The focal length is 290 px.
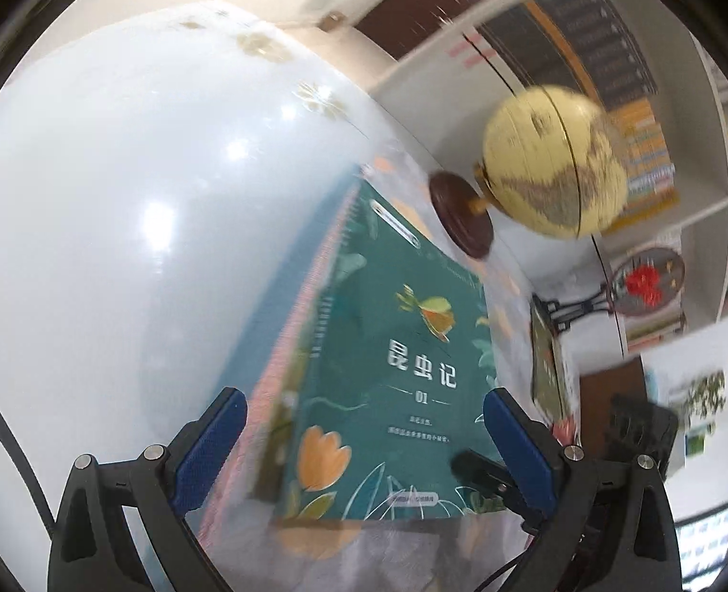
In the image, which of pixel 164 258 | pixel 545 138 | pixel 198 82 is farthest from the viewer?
pixel 545 138

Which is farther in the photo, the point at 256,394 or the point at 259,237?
the point at 259,237

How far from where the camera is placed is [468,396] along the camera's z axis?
20.1 cm

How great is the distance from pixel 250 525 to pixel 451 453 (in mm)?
130

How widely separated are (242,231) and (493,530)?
35.8 cm

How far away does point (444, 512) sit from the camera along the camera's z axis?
5.54 inches

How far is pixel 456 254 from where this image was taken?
1.086 feet

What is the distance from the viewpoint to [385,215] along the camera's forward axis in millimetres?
219

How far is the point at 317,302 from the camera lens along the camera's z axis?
0.155 metres

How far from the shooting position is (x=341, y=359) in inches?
5.74

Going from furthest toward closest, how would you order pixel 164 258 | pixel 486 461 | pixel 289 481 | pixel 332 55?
1. pixel 332 55
2. pixel 486 461
3. pixel 164 258
4. pixel 289 481

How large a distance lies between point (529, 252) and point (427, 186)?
295mm

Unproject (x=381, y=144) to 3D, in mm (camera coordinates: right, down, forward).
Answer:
(21, -181, 318)

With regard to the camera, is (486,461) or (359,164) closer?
(486,461)

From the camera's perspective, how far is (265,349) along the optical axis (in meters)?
0.149

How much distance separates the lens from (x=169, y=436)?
0.332 ft

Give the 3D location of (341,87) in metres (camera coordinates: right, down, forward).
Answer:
(-0.030, -0.278, 0.319)

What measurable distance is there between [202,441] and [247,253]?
116 mm

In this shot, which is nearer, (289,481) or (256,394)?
(289,481)

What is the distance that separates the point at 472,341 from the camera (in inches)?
9.18

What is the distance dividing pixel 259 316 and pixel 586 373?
1.050 meters

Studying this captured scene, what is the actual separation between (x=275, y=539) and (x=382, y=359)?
0.384ft

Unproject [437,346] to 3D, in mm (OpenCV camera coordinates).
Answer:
(52, 35, 201)
